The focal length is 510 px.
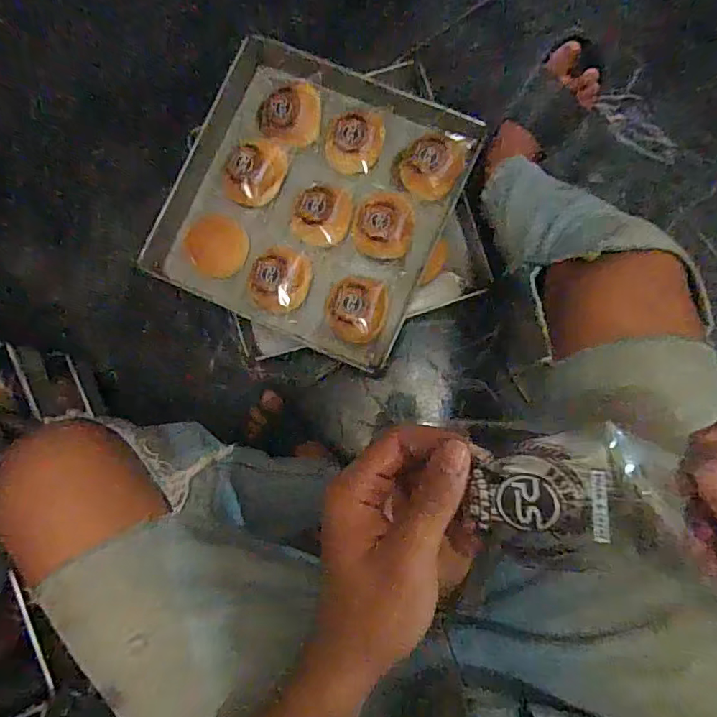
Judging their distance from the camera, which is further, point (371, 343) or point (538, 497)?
point (371, 343)

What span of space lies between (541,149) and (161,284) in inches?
25.05

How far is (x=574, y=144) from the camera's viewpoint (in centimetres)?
76.8

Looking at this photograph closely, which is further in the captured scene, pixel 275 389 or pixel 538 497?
pixel 275 389

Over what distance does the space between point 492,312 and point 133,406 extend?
60.1cm

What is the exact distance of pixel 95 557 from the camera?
37.3cm

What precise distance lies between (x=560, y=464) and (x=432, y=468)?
6.0 cm

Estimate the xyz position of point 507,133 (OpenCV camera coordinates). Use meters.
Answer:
(0.232, -0.350, 0.789)

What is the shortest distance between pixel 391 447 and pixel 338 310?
0.53 m

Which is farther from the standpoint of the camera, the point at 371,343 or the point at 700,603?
the point at 371,343

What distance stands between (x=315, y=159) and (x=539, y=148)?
1.142ft

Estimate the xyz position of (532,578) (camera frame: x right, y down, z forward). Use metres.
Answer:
(0.131, 0.166, 0.382)

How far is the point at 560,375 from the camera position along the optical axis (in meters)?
0.42

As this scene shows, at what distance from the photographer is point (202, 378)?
87.4 cm

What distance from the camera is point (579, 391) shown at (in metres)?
0.40

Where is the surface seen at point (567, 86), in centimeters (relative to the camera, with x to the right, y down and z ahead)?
(30.2, -39.2, 73.2)

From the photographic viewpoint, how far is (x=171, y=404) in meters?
0.86

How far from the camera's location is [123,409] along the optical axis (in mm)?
816

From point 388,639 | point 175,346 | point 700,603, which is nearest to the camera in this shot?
point 388,639

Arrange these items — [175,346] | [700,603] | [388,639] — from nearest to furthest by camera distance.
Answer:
[388,639] < [700,603] < [175,346]

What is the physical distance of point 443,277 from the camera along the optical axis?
2.752ft

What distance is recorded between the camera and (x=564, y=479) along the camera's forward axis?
0.24 meters

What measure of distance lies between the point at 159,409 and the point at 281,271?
31.5 cm
